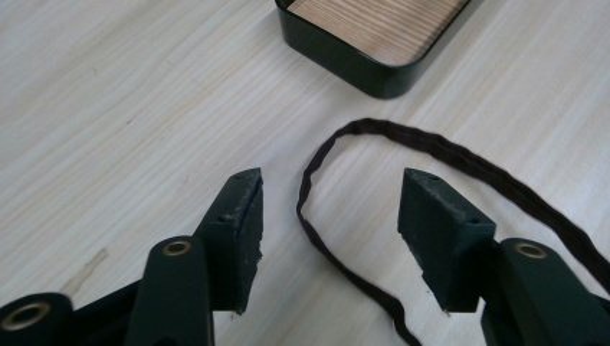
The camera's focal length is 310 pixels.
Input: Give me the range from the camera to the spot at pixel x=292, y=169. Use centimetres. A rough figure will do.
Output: 17
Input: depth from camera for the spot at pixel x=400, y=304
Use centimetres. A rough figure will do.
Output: 15
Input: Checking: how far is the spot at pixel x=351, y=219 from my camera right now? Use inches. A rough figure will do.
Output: 6
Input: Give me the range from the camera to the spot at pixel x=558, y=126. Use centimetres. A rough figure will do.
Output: 17
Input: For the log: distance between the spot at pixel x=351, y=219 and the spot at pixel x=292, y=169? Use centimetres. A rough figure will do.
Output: 4
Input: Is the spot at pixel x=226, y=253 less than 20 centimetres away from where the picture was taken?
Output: yes
